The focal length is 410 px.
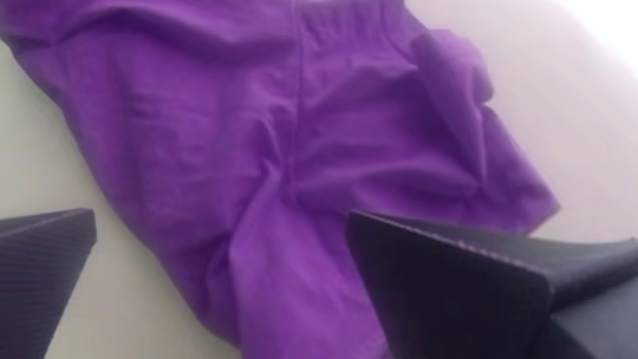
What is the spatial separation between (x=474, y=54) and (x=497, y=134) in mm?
44

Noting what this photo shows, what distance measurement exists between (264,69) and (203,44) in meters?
0.04

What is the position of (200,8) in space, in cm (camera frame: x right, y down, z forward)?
(-6.9, -10.2, 22.0)

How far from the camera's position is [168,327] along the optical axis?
224 mm

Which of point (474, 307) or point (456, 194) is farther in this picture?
point (456, 194)

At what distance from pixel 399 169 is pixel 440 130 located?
3.1 cm

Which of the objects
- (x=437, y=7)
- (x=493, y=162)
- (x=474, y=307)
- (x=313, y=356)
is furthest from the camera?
(x=437, y=7)

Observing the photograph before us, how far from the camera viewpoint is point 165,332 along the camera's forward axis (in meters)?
0.22

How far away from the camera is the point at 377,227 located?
9.7 cm

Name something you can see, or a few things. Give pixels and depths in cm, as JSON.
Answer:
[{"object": "wrinkled shirt", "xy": [163, 105], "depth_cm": 20.9}]

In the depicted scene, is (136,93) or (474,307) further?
(136,93)

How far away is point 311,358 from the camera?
14.3 centimetres

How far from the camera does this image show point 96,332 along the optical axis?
21.9 centimetres

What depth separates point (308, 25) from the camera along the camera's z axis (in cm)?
22.4

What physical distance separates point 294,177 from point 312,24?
0.295 feet

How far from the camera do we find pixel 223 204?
0.645 feet

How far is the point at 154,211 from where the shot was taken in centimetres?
20.1

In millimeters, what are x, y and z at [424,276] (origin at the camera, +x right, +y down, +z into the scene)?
(22, 20, 79)
